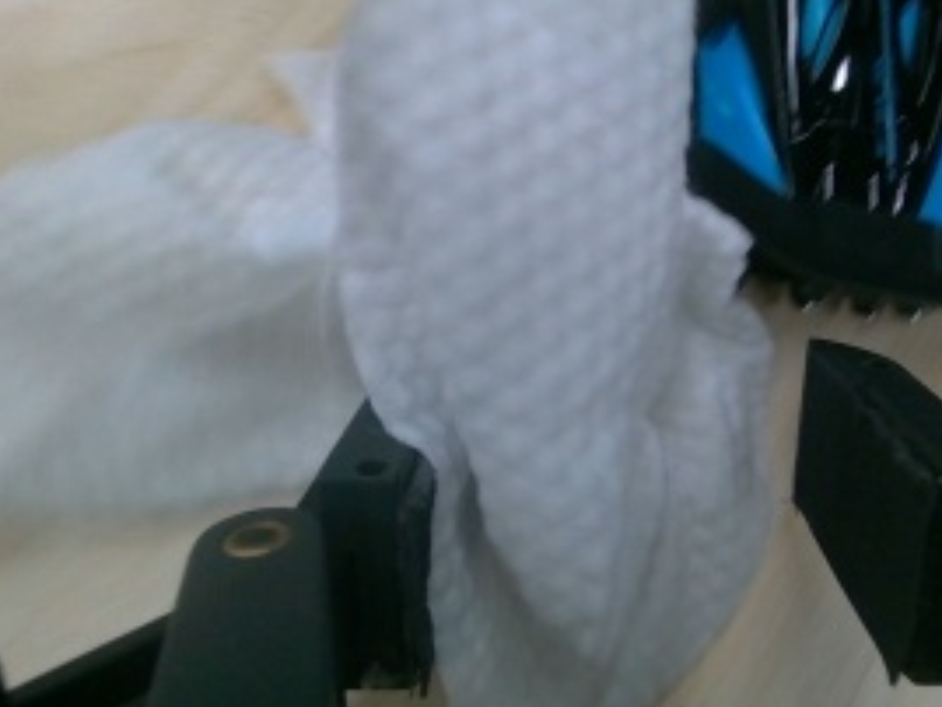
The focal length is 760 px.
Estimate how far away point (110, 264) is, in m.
0.091
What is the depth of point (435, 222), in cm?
7.0
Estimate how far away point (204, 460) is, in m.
0.092
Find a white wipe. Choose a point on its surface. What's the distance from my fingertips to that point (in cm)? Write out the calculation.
Where the fingertips would meet: pixel (629, 404), depth ≈ 11.4 cm
White wipe: pixel (523, 337), depth ≈ 7.3 cm
Ahead = object depth − fingertip depth = 7.3 − 11.4 = -4.1 cm
Right of the fingertips ≈ -1.4 cm
Down from the fingertips ≈ -0.9 cm
Straight-line distance = √(ahead² + right² + down²) = √((-4.1)² + (-1.4)² + (-0.9)²) = 4.4 cm
